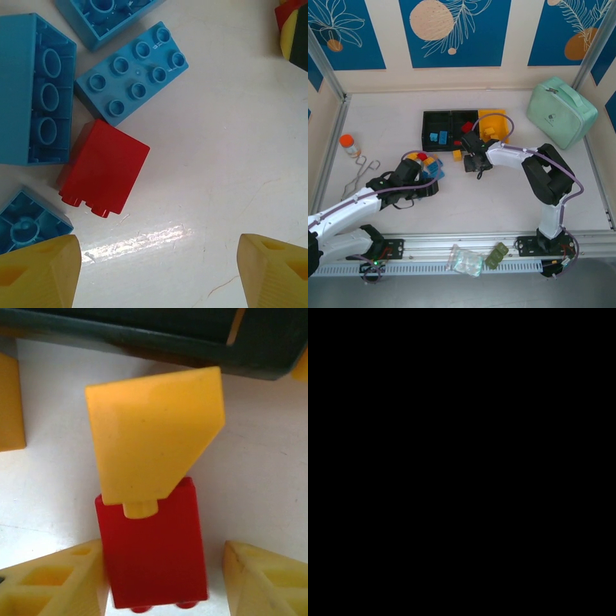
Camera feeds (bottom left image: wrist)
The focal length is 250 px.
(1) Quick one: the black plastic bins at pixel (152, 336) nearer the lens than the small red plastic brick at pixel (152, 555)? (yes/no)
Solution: yes
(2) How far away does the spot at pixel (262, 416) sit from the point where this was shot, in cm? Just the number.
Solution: 8.5
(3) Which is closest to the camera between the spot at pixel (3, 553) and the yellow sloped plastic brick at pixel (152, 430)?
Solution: yellow sloped plastic brick at pixel (152, 430)
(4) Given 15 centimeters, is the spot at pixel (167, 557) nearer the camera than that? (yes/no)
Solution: yes
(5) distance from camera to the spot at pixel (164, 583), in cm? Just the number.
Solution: 8.0
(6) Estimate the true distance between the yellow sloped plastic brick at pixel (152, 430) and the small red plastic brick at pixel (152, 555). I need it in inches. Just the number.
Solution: 1.6
